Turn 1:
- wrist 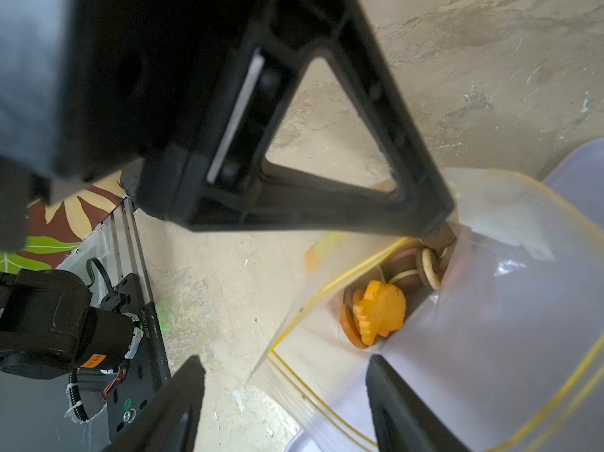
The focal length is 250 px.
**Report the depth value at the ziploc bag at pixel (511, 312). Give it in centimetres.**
20

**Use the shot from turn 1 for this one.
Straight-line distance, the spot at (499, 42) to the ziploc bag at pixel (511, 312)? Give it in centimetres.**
31

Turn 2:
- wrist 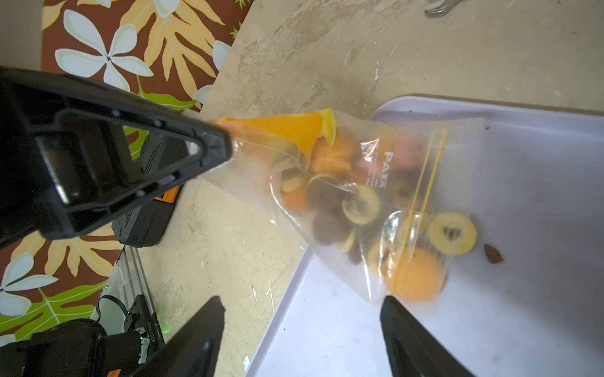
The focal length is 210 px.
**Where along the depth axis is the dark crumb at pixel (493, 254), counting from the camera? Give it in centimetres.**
15

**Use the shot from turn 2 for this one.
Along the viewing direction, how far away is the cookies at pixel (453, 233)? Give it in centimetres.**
16

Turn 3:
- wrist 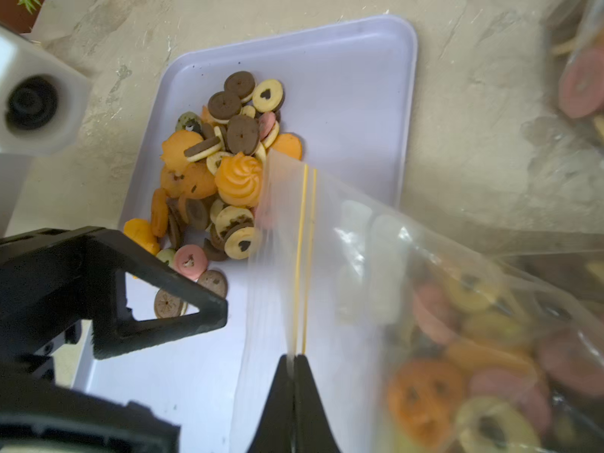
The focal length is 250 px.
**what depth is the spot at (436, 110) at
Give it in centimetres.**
19

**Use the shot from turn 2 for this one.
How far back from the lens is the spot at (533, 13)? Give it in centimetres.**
18

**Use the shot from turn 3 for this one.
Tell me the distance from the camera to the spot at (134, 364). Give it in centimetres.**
23

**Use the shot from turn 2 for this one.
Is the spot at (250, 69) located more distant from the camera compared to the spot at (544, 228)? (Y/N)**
Y

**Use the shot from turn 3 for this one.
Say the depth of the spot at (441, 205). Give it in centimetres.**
18

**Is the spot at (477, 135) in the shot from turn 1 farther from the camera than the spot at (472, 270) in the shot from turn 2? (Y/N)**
Y

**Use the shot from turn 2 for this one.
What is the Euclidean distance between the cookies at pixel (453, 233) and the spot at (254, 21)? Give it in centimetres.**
56

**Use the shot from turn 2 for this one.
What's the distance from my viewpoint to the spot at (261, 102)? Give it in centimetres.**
38

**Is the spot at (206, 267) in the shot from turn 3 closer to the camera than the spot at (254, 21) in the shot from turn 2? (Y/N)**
Y

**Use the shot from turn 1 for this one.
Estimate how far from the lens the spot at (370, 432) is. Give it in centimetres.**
20

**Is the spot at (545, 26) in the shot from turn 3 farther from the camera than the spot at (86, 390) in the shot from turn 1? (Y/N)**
N

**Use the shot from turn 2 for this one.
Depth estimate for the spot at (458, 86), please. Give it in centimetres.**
20

